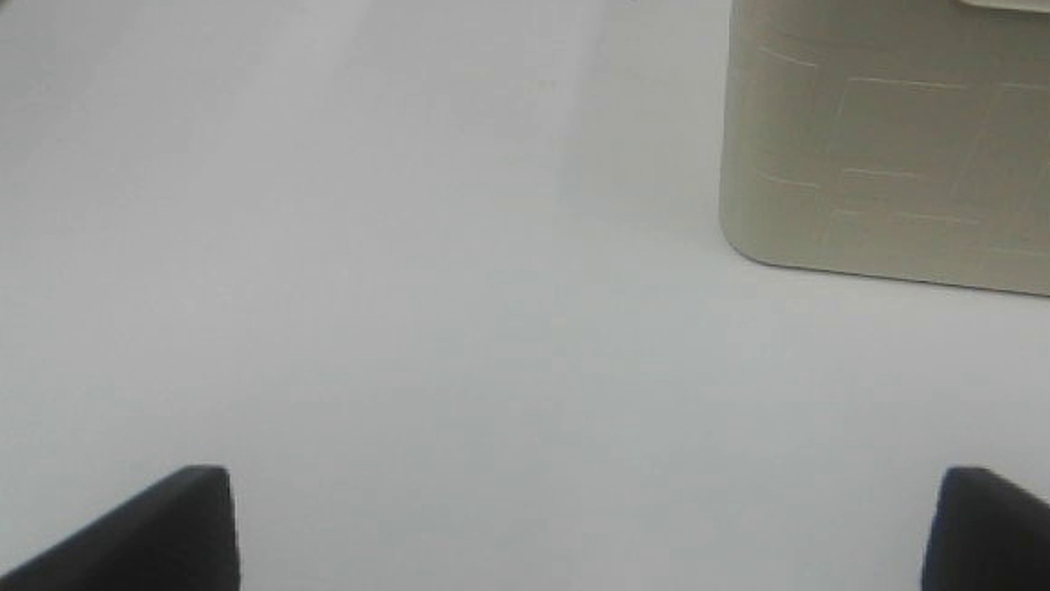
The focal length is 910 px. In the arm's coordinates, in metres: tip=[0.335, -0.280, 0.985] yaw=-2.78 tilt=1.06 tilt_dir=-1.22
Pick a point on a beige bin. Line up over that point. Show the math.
Beige bin: pixel (937, 110)
Going straight down, the gripper lands: below the picture
Offset right in the picture ≈ 0.151 m
Offset up in the picture ≈ 0.241 m
Picture right, in the arm's axes = (cos(yaw), sin(yaw)) = (cos(-2.78), sin(-2.78)) = (-0.935, -0.354)
Picture up, in the arm's axes = (-sin(yaw), cos(yaw)) = (0.354, -0.935)
Move = offset right × picture right + offset up × picture up = 0.151 × (-0.935, -0.354) + 0.241 × (0.354, -0.935) = (-0.056, -0.279) m
New position = tip + move = (0.335, -0.280) + (-0.056, -0.279) = (0.279, -0.559) m
Distance to move = √((-0.056)² + (-0.279)²) = 0.285 m
Lined up before moving (within 0.02 m)? 0.285 ≥ 0.02, so no
